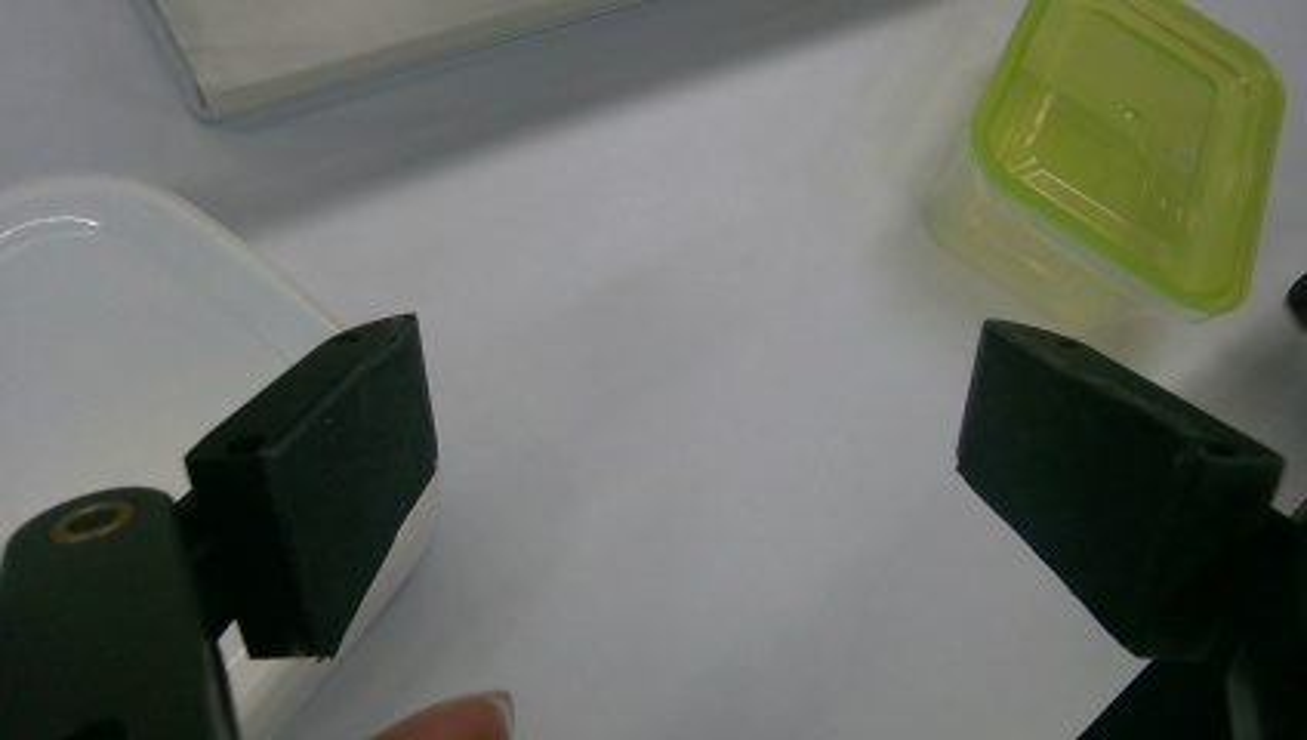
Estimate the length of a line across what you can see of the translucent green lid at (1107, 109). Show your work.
Real size ~ 10.9 cm
Edges: (1008, 50), (1262, 202)
Size in pixels = sqrt((1262 - 1008)**2 + (202 - 50)**2) = 296 px
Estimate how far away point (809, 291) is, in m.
0.248
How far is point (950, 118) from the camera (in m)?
0.300
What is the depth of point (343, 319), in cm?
20.5
